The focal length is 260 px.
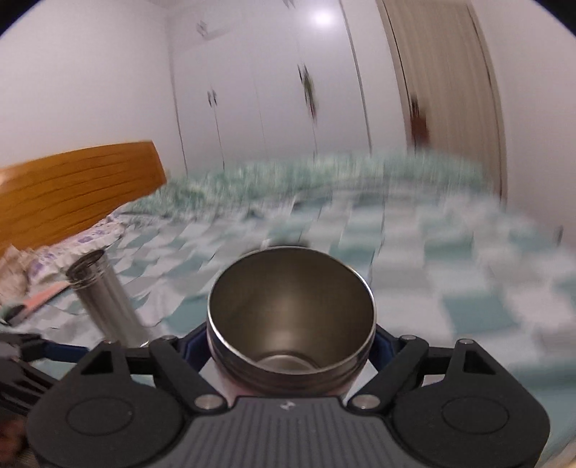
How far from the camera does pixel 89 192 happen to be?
1336mm

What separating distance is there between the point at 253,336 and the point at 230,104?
8.177 feet

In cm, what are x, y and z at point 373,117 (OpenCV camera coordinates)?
(67.7, -113.5, 185.1)

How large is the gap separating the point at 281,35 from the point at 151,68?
1.25 meters

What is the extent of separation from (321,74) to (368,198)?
159.0 cm

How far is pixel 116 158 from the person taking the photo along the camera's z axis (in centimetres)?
157.1

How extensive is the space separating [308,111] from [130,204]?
1.55 m

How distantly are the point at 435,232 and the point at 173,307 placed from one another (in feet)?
1.84

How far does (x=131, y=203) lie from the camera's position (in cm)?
129.8

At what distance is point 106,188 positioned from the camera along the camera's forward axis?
1.48m

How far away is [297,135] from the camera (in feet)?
6.82

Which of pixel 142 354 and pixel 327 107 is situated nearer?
pixel 142 354

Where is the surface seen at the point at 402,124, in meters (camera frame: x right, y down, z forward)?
(0.903, -1.083, 1.806)

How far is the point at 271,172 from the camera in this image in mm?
1173

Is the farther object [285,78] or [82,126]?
[285,78]

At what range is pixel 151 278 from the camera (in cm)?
57.7

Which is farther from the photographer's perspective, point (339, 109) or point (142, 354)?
point (339, 109)

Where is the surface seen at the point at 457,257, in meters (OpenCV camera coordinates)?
(0.303, -0.005, 0.416)

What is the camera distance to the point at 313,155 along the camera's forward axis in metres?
2.12

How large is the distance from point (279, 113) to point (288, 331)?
2281 mm

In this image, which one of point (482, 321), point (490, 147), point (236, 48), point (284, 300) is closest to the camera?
point (284, 300)

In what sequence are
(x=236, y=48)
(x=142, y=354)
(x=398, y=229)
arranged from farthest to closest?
1. (x=236, y=48)
2. (x=398, y=229)
3. (x=142, y=354)

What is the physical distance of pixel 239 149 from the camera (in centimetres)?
226.2
